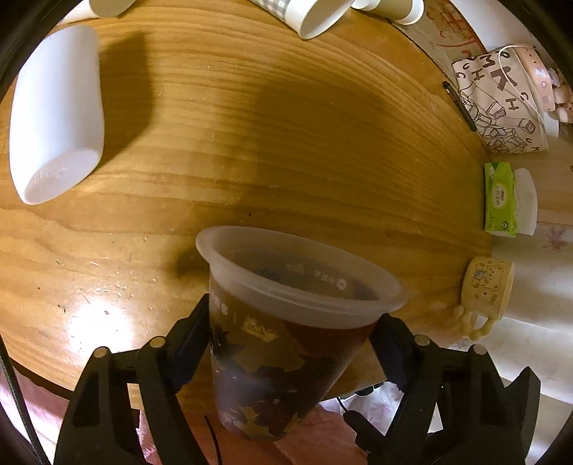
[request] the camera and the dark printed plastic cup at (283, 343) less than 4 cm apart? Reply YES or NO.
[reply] NO.
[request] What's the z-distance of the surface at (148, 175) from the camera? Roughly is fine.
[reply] The camera is 10 cm from the surface at (148, 175).
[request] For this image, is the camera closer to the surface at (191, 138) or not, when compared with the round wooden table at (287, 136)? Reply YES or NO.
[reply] YES.
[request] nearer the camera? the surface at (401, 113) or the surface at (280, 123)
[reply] Should be the surface at (280, 123).
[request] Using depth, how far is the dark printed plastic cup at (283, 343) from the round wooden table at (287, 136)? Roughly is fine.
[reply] 12 cm
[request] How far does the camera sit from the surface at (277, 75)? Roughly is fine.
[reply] Approximately 12 cm.
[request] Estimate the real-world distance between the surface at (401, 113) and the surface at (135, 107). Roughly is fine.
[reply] They're about 22 cm apart.
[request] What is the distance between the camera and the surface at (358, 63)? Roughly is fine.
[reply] Its depth is about 15 cm.
